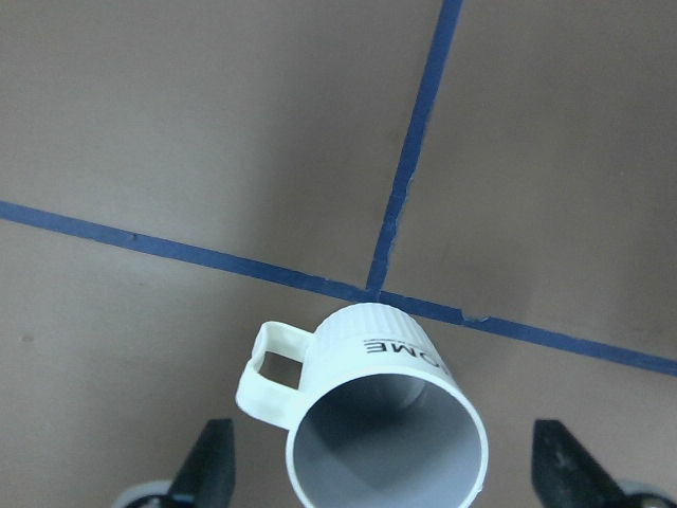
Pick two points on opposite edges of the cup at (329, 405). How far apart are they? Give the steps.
Real size ~ 10.4 cm
Endpoints: (239, 405), (472, 405)
Size in pixels = 472 - 239 = 233 px
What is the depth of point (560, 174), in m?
0.281
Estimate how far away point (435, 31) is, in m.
0.264
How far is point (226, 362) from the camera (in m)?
0.301
